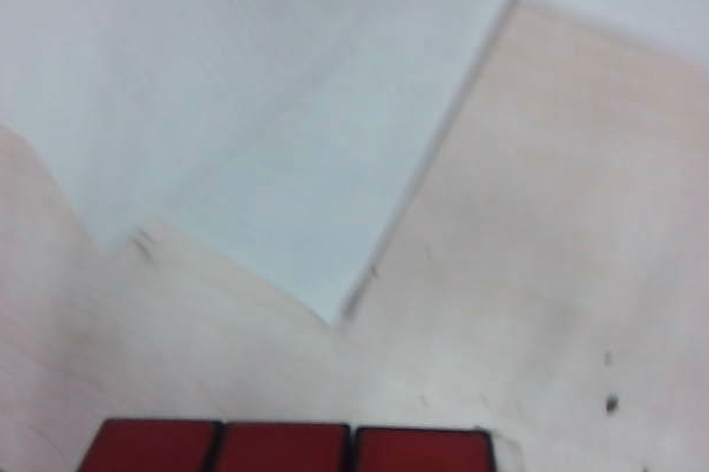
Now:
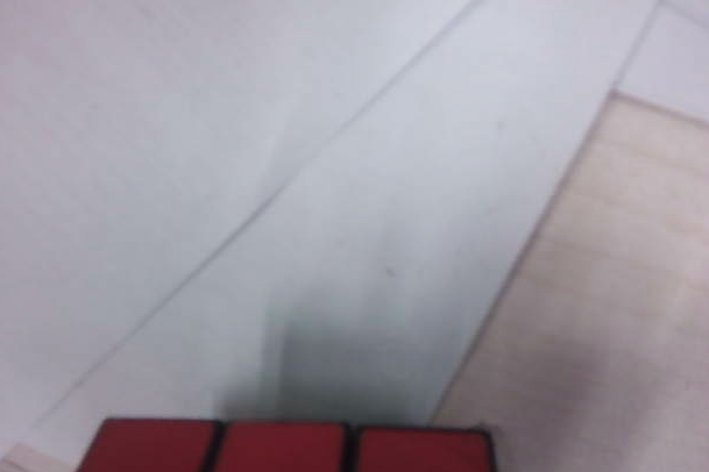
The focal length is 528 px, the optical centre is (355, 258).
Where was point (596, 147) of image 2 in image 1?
[511, 14]
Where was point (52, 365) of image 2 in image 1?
[193, 154]
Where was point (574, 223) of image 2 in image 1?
[500, 57]
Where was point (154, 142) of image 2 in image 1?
[288, 10]
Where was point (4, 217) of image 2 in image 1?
[193, 55]
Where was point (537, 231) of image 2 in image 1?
[481, 62]
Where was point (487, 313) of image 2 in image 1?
[451, 114]
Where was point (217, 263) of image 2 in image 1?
[306, 83]
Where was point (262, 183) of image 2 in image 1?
[340, 33]
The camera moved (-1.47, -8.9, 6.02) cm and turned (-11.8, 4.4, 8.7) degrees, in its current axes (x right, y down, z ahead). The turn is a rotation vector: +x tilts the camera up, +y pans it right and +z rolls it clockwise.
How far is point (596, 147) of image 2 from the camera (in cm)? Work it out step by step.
Same point in image 1: (511, 14)
Lens distortion: small
With the camera's turn undone = (511, 14) rotated by (11.8, -4.4, -8.7) degrees = (434, -149)
Shift in y = -149 - 147 = -296 px
Pixels from centre = -149 - 258 = -407 px
Depth = (focal length · move down - pixels from centre · move ahead) / shift = (528 · (-8.9) - (-407) · 6.02) / (-296) = (-4699.2 - (-2450.14)) / (-296) = -2249.06 / (-296) = 7.6 cm
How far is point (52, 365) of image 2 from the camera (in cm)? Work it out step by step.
Same point in image 1: (193, 154)
Lens distortion: small
With the camera's turn undone = (193, 154) rotated by (11.8, -4.4, -8.7) degrees = (112, 62)
Shift in y = 62 - 365 = -303 px
Pixels from centre = 62 - 258 = -196 px
Depth = (focal length · move down - pixels from centre · move ahead) / shift = (528 · (-8.9) - (-196) · 6.02) / (-303) = (-4699.2 - (-1179.92)) / (-303) = -3519.28 / (-303) = 11.6 cm
